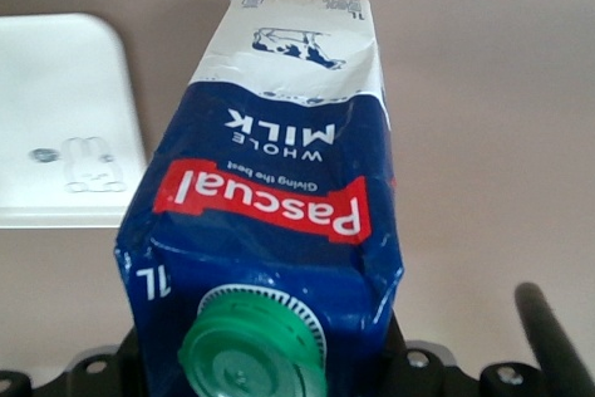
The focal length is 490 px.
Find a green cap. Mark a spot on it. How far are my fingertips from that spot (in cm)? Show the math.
Where the fingertips would meet: at (269, 311), depth ≈ 16.4 cm
Green cap: at (250, 357), depth ≈ 9.6 cm
Forward = object depth − fingertip depth = 9.6 − 16.4 = -6.8 cm
Right of the fingertips ≈ 0.1 cm
Down from the fingertips ≈ -1.5 cm
Straight-line distance = √(forward² + right² + down²) = √((-6.8)² + 0.1² + (-1.5)²) = 7.0 cm
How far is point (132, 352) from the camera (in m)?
0.12
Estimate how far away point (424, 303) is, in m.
0.54
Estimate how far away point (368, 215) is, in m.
0.11
